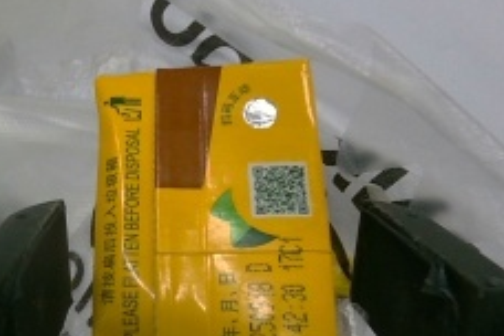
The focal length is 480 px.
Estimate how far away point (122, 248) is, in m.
0.078
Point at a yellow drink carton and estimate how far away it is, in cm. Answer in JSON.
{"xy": [215, 246], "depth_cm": 7.7}
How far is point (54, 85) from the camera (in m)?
0.200
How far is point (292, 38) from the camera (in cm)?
14.4
